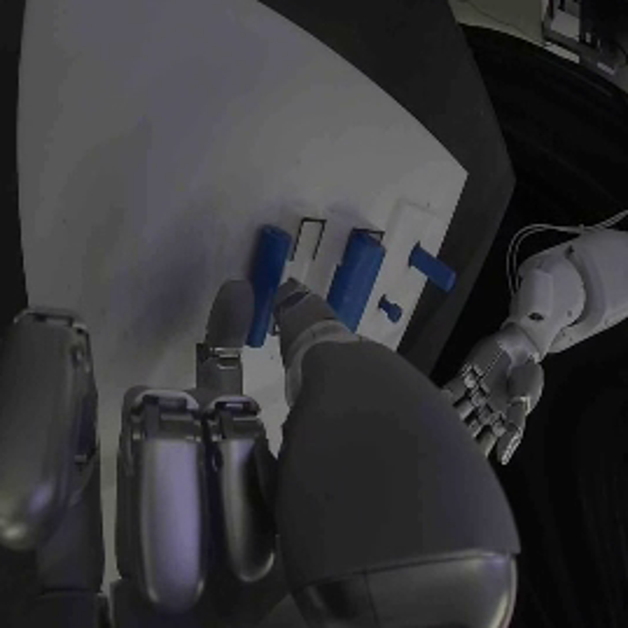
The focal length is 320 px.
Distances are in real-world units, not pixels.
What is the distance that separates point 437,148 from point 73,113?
275 mm

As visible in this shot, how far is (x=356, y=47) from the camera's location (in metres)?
0.149

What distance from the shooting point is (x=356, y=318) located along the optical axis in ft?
0.653

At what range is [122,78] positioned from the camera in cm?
7.8

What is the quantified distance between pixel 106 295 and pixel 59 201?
0.113 ft

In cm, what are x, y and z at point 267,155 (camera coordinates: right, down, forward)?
(-2.0, -5.8, 13.5)

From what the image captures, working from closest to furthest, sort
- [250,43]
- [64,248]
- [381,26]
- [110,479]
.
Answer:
[64,248] → [250,43] → [110,479] → [381,26]

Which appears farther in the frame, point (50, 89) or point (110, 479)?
point (110, 479)

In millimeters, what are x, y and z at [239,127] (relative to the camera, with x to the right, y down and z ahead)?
(-29, -62, 119)

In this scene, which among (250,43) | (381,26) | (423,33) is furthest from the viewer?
(423,33)

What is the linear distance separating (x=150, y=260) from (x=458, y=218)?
1.286ft

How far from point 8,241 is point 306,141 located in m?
0.131

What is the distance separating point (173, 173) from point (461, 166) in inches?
12.90

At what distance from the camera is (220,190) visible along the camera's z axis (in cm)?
12.4

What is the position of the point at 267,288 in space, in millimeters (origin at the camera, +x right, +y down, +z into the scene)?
(-23, -10, 153)

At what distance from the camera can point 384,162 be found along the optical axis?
20.8cm

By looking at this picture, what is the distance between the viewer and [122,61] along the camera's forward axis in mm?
75

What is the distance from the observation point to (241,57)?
106 mm

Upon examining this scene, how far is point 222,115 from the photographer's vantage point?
111 millimetres

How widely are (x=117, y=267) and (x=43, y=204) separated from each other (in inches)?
1.35

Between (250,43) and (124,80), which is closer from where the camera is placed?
(124,80)

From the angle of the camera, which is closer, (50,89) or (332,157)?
(50,89)

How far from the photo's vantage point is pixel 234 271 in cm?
14.8
